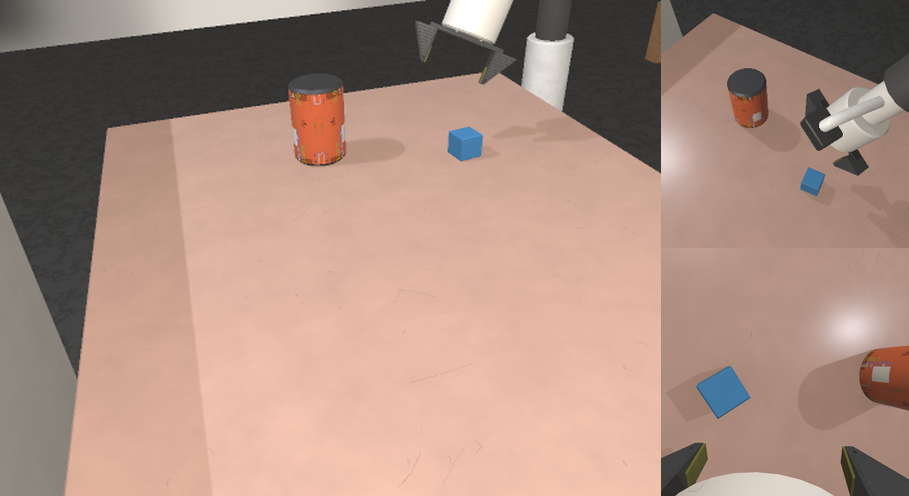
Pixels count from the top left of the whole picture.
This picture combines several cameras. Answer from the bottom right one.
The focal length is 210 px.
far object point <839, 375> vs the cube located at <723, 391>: point <839, 375>
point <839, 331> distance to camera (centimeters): 26
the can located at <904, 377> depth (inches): 8
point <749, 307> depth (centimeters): 22
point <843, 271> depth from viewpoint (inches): 10
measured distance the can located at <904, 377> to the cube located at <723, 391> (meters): 0.17
